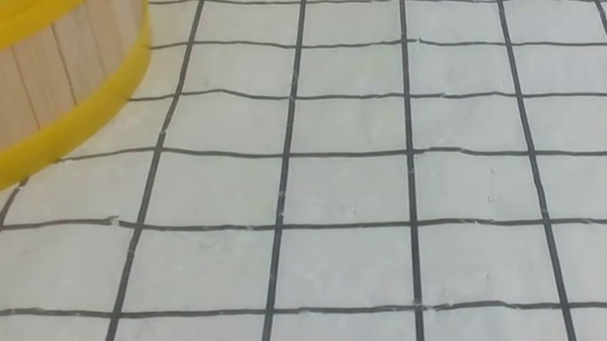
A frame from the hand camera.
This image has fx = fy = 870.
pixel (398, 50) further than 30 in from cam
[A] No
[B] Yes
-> A
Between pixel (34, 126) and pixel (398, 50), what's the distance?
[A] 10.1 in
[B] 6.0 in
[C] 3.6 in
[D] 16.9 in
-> B
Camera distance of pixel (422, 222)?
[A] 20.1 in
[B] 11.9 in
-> B
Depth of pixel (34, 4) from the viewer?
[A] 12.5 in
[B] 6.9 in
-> A
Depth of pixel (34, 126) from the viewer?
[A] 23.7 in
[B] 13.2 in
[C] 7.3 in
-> B
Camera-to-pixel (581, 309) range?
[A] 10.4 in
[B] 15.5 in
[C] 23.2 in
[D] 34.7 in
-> A
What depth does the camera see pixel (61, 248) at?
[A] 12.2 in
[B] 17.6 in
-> A
